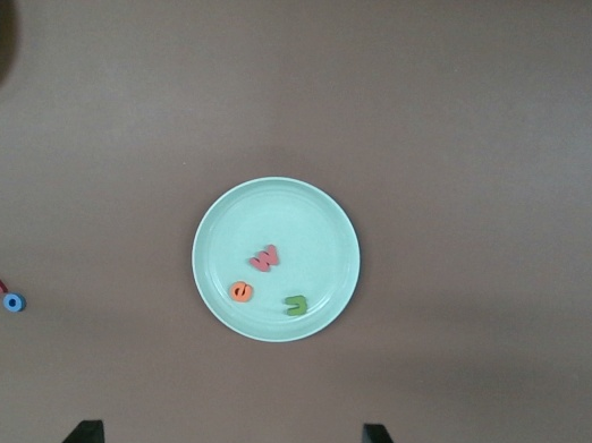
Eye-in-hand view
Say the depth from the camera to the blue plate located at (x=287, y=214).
53.0cm.

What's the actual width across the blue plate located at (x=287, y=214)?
19.8cm.

